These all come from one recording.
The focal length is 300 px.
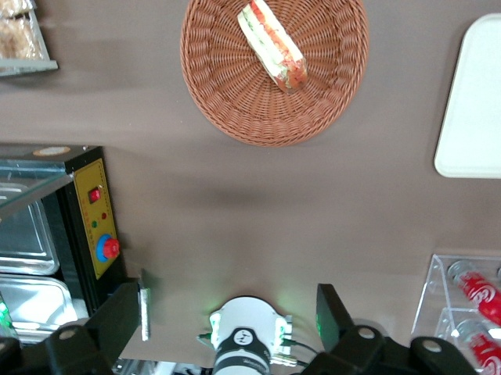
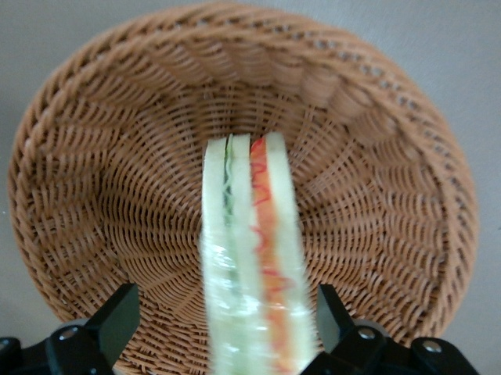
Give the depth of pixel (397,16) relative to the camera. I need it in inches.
6.9 inches
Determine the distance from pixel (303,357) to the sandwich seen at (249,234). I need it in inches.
3.0 inches
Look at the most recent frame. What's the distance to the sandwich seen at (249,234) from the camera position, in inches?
6.4 inches
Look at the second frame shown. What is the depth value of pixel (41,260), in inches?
8.4 inches
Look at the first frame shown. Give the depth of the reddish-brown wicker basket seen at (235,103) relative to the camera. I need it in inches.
21.6 inches
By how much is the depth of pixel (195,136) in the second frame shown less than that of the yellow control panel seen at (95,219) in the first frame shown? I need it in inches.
15.9 inches
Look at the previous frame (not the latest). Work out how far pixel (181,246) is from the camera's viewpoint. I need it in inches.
27.5 inches
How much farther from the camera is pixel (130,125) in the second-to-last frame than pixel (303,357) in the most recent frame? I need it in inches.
17.0 inches
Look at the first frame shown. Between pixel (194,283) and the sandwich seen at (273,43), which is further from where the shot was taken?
Pixel (194,283)
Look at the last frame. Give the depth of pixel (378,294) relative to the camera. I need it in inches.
9.1 inches
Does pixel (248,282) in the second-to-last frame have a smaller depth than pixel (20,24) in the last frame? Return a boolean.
False
